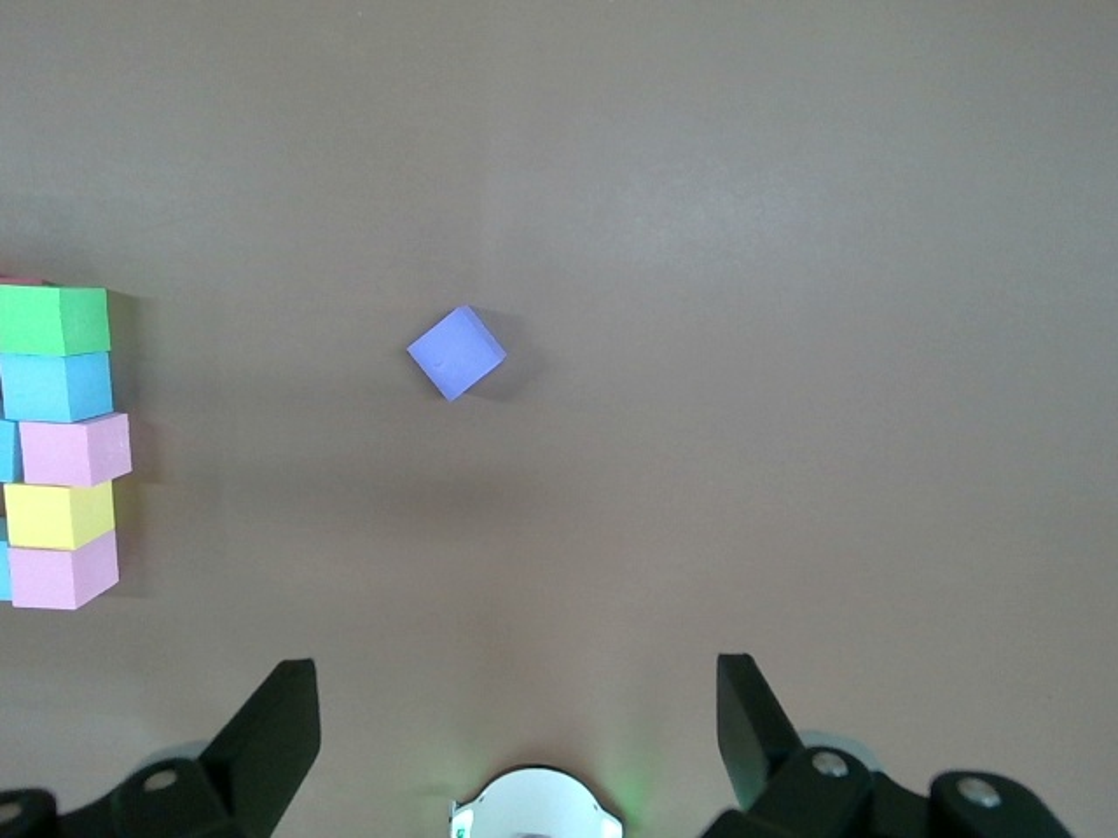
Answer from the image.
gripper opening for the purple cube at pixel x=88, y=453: 6cm.
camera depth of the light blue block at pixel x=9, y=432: 61cm.
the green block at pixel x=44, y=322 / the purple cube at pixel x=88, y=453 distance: 12cm.
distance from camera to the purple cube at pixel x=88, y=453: 61cm.
